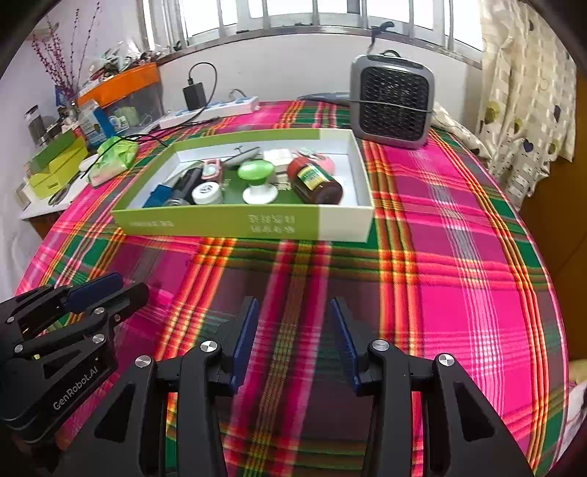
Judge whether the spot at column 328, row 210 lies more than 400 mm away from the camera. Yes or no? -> no
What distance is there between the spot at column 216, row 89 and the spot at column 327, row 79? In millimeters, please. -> 347 mm
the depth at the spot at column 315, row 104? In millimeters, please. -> 445 mm
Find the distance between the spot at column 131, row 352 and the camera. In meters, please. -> 0.118 m
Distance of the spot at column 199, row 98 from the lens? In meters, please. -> 0.419 m
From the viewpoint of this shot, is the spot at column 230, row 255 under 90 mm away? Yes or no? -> no
